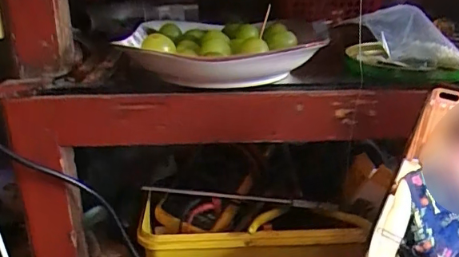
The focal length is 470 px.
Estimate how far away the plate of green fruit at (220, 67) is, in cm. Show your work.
Opposite edges: (111, 43), (328, 43)
Actual size: about 21.5 cm
Size in the image = 328 - 111 = 217 px
Distance from the camera = focal length * actual size / size in the image = 470 * 21.5 / 217 = 46.6 cm
